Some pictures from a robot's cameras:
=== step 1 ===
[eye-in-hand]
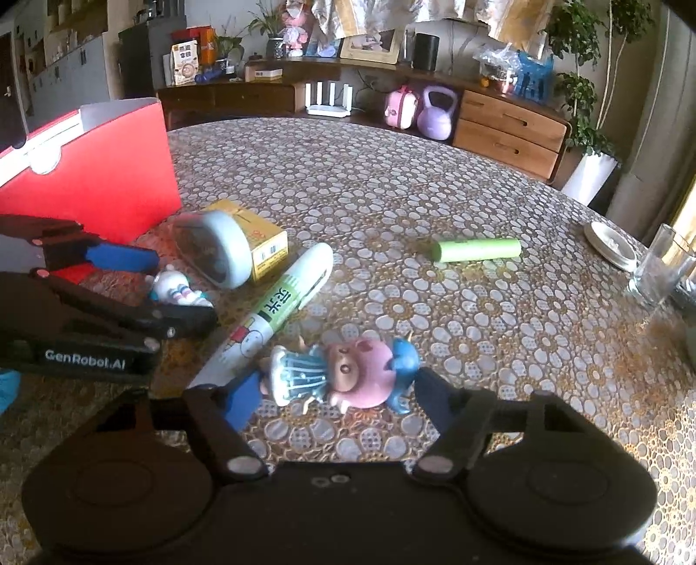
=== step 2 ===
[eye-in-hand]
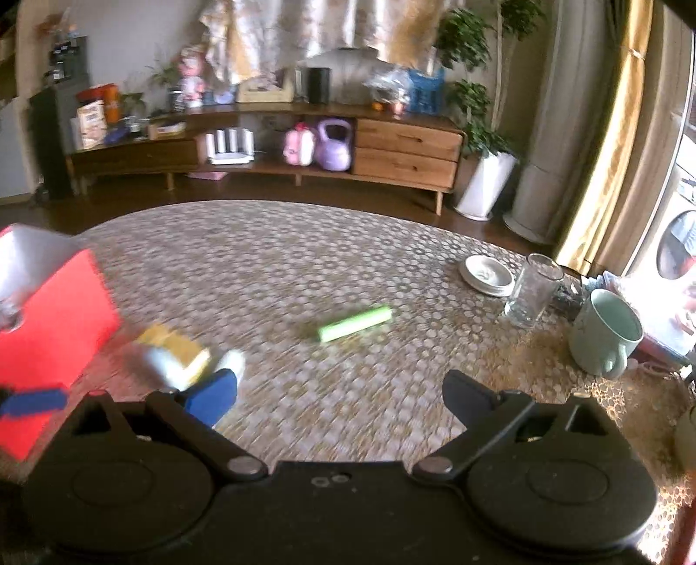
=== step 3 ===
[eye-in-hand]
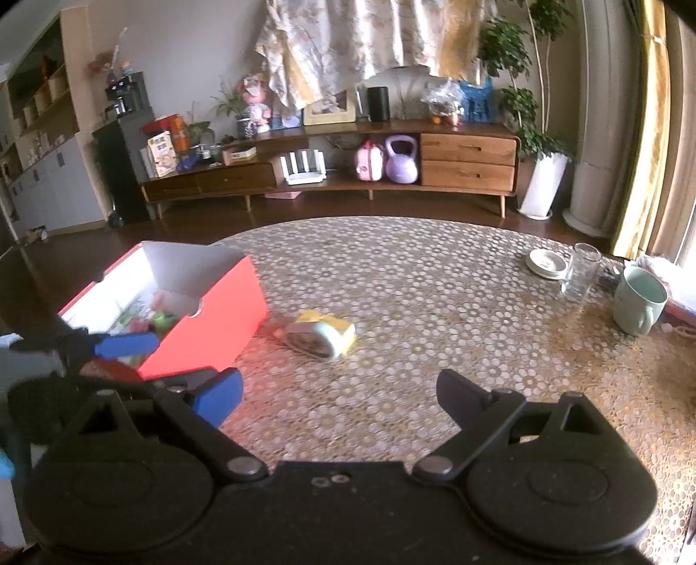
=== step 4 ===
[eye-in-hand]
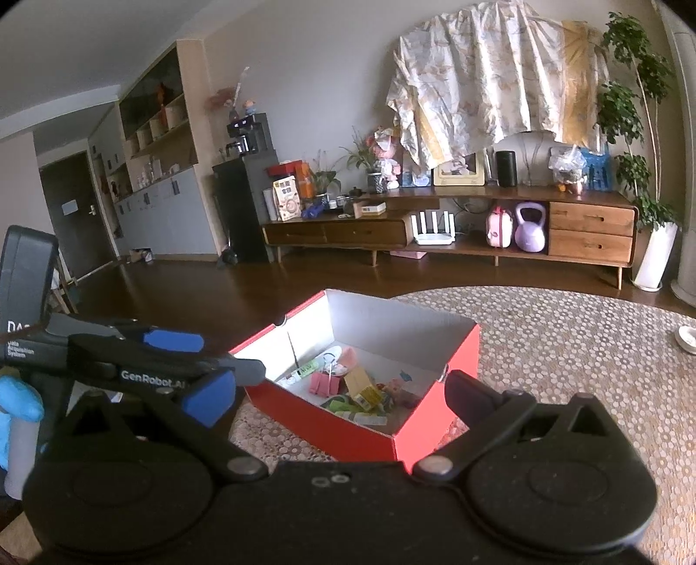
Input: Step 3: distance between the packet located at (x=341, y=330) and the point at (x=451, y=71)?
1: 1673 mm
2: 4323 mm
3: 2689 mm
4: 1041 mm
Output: 1: 1673 mm
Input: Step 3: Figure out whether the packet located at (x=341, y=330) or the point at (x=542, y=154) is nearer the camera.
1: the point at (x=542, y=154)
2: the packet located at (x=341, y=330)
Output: 2: the packet located at (x=341, y=330)
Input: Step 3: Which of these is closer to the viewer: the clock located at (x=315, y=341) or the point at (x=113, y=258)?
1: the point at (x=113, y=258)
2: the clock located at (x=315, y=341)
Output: 2: the clock located at (x=315, y=341)
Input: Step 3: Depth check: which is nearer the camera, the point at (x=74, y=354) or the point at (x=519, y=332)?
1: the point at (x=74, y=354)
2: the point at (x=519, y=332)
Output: 1: the point at (x=74, y=354)
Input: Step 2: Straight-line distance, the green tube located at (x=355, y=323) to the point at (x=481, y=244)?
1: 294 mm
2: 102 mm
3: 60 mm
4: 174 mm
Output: 1: 294 mm
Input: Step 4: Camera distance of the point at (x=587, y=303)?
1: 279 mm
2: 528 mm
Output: 2: 528 mm
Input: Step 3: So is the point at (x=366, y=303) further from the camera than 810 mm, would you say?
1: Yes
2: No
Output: 2: No
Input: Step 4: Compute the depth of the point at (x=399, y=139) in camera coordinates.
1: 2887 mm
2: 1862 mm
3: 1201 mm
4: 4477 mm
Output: 2: 1862 mm
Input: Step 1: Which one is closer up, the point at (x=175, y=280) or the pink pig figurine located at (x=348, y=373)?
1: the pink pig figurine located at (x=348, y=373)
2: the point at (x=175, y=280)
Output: 1: the pink pig figurine located at (x=348, y=373)
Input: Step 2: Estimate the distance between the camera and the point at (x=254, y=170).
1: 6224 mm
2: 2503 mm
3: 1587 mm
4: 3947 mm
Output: 3: 1587 mm
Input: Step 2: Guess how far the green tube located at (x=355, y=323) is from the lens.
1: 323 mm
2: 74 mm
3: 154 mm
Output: 1: 323 mm
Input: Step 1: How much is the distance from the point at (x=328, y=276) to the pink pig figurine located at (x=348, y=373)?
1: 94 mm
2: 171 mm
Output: 1: 94 mm
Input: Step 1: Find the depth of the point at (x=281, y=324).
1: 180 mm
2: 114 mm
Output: 1: 180 mm
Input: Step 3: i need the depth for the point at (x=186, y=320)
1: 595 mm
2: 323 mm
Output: 2: 323 mm
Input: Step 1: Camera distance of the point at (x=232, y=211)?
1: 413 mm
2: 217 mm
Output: 2: 217 mm
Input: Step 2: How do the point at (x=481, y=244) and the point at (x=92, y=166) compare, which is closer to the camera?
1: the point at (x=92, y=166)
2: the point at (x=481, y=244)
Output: 2: the point at (x=481, y=244)
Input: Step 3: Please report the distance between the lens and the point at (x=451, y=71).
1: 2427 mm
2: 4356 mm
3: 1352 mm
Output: 3: 1352 mm
